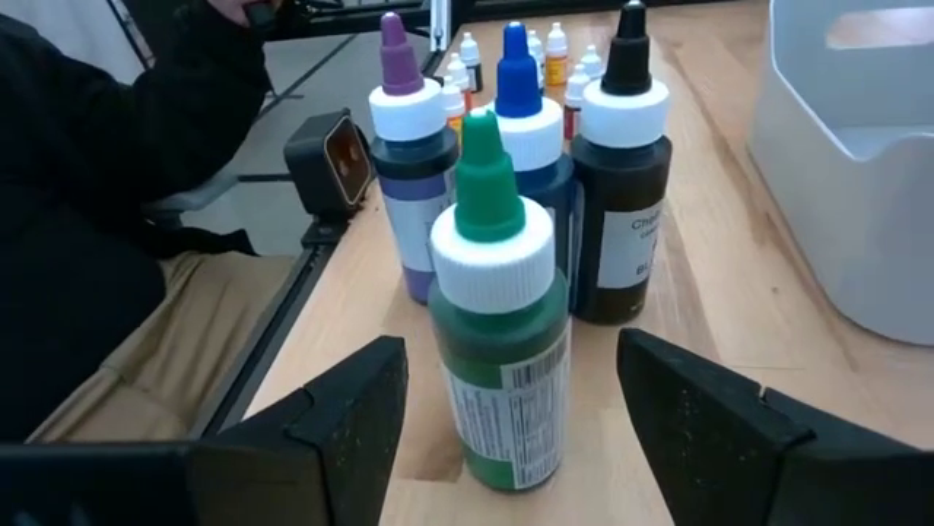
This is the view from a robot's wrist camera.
<question>by how far is the green-capped food coloring bottle at pixel (499, 329) above or below the gripper axis in the wrist cam image</question>
<answer>up: 5 mm</answer>
